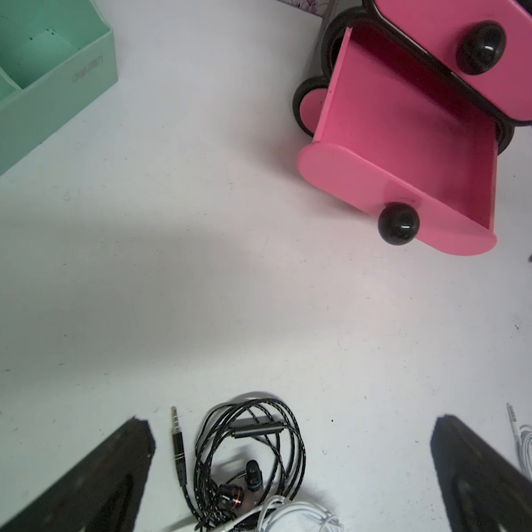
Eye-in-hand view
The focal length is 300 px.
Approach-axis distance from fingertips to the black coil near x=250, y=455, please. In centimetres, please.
Approximately 6.8 cm

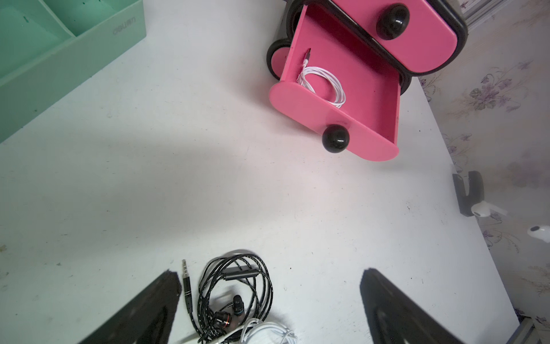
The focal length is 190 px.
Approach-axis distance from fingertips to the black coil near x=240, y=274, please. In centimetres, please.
Approximately 7.3 cm

